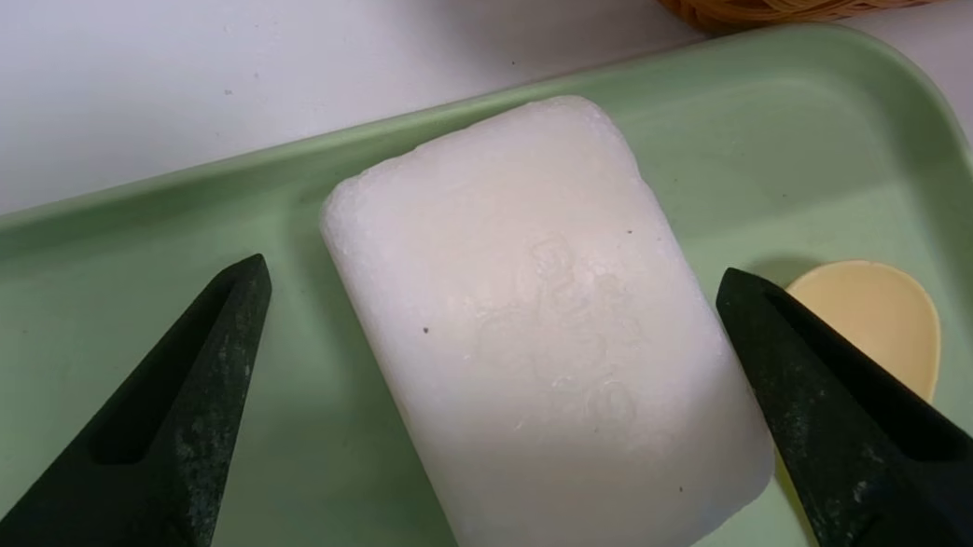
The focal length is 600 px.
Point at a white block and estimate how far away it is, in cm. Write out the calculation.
Location: (545, 353)
Edge pixels: (403, 419), (699, 287)
Span in the image = sqrt((699 - 403)^2 + (419 - 287)^2) = 324 px
True span: about 5.7 cm
Depth = focal length * true span / span in the image = 600 * 5.7 / 324 = 10.6 cm
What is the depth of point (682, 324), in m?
0.104
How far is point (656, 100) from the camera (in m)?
0.143
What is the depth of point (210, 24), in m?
0.140
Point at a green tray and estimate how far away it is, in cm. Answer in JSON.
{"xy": [17, 335], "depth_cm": 12.2}
